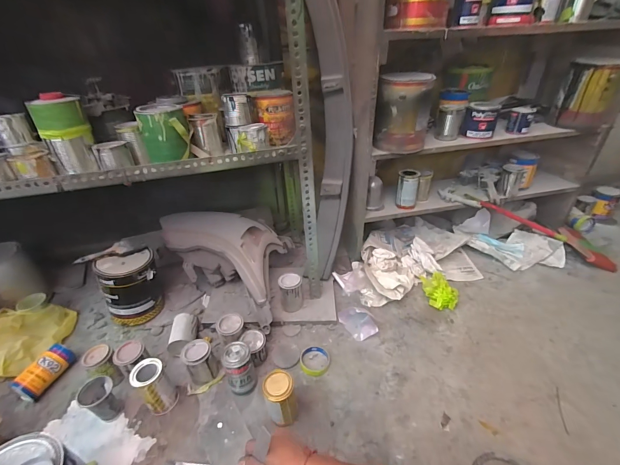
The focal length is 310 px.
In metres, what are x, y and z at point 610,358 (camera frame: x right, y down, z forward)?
(0.847, 0.355, 0.869)

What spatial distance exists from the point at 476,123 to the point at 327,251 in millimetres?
655

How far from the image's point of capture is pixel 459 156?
1387 millimetres

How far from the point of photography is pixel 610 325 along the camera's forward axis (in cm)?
99.5

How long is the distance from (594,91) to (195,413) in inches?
61.74

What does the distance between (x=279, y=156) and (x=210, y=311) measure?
573 millimetres

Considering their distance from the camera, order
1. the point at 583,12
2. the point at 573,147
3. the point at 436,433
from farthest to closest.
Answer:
the point at 573,147 → the point at 583,12 → the point at 436,433

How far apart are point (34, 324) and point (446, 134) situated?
4.902 ft

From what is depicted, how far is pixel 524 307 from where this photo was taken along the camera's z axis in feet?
3.383

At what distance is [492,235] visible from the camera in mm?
1305

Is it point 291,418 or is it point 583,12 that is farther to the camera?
point 583,12

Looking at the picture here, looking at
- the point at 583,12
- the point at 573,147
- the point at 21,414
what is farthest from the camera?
the point at 573,147

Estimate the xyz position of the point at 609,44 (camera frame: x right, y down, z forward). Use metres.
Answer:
(1.015, -0.637, 1.045)

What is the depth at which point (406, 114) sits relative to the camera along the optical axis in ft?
2.941

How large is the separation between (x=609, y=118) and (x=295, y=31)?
119.5 cm

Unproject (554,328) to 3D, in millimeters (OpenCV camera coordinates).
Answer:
(751, 295, 946)

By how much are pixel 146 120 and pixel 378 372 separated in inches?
33.88

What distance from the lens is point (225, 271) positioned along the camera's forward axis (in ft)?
3.353

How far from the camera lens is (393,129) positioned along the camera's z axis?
0.944 metres

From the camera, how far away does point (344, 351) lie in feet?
2.991

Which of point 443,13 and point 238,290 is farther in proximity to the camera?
point 238,290

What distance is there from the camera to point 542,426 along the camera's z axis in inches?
28.17

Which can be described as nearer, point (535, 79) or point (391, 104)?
point (391, 104)
